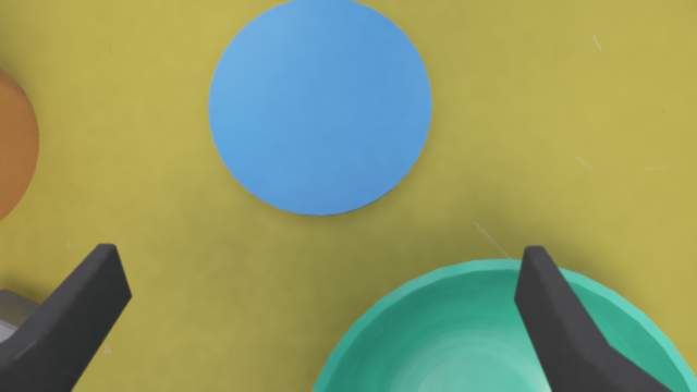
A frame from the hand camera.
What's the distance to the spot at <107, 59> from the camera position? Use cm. 19.5 cm
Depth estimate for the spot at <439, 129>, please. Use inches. 7.4 in
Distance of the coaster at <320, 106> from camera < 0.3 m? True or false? true
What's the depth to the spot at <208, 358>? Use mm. 182 mm
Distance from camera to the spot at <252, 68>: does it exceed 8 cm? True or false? true
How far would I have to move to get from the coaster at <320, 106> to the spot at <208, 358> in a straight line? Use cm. 10.8 cm
